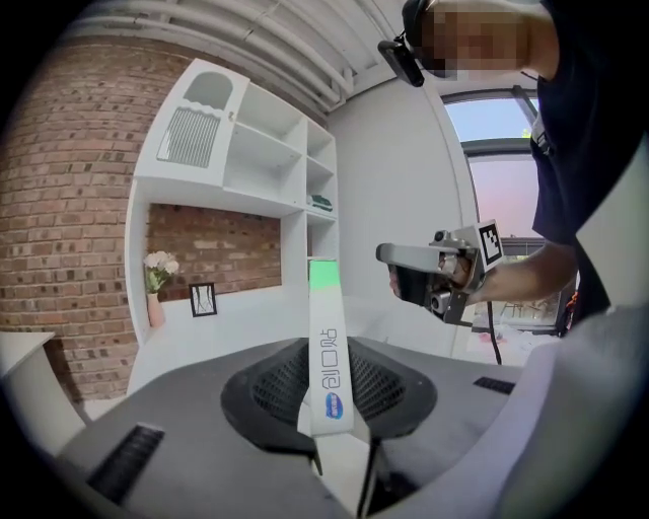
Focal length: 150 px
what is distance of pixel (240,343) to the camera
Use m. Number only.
0.40

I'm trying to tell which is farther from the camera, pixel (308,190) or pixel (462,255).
pixel (308,190)

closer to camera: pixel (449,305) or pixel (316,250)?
pixel (449,305)

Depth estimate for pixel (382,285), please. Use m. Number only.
1.10

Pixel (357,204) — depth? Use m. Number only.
1.23

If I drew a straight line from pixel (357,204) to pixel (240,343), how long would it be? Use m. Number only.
1.21

